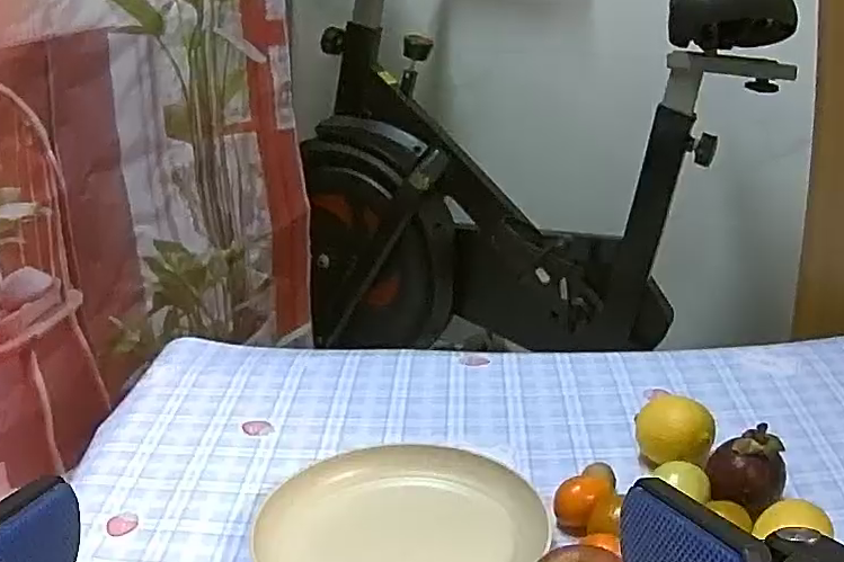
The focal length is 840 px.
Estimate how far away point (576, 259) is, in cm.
138.7
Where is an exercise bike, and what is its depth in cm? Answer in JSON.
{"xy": [420, 243], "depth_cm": 150.3}
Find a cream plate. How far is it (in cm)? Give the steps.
Pixel: (390, 538)
Opposite edges: (250, 542), (549, 542)
Size in pixels = 549 - 250 = 299 px
True size: about 19.1 cm
Depth = focal length * true size / size in pixels = 840 * 19.1 / 299 = 53.7 cm
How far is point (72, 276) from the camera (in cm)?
111.2
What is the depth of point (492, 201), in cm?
140.4
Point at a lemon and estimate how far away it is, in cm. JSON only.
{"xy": [672, 427], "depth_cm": 57.2}
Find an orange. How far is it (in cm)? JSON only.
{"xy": [577, 492], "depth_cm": 53.5}
